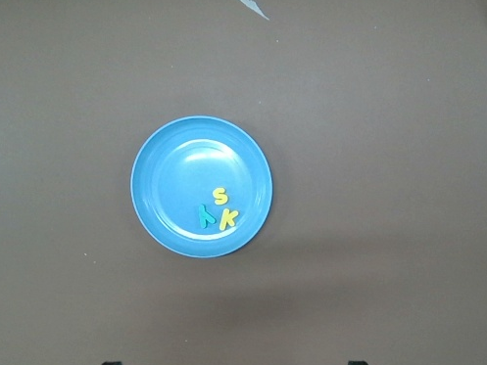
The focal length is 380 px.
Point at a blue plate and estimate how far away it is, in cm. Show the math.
Position in the image: (174, 183)
Edge pixels: (130, 186), (272, 186)
Span in the image = 272 - 130 = 142 px
Physical span ≈ 19.9 cm
Depth = focal length * physical span / span in the image = 380 * 19.9 / 142 = 53.3 cm
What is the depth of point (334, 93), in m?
0.528
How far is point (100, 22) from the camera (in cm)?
51.9
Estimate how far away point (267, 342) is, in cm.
58.6
